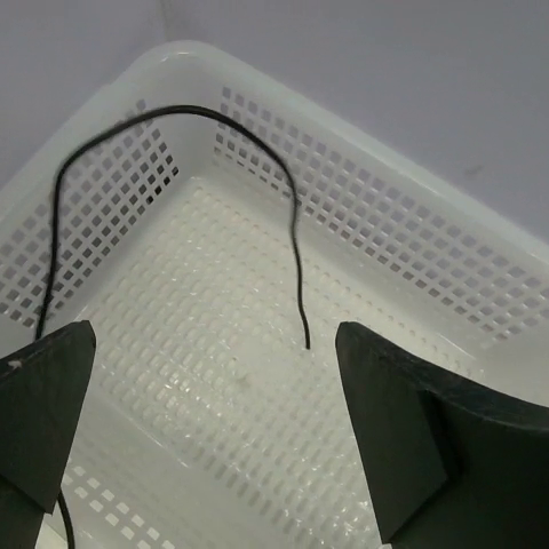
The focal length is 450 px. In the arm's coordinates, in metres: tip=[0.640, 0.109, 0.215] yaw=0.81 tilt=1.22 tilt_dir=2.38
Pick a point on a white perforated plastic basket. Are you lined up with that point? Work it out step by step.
White perforated plastic basket: pixel (214, 443)
Going straight down, the gripper lands at: (220, 386)
Offset right in the image ≈ -0.004 m
Offset up in the image ≈ -0.038 m
Image right, in the arm's axes = (cos(yaw), sin(yaw)) = (cos(0.81), sin(0.81)) = (0.689, 0.724)
Image up, in the arm's axes = (-sin(yaw), cos(yaw)) = (-0.724, 0.689)
Move = offset right * image right + offset up * image up = -0.004 * (0.689, 0.724) + (-0.038) * (-0.724, 0.689) = (0.025, -0.029) m
New position = tip + move = (0.640, 0.109) + (0.025, -0.029) = (0.665, 0.080) m
Length of the move = sqrt(0.025^2 + (-0.029)^2) = 0.038 m
Lined up (within 0.02 m)? 0.038 >= 0.02, so no
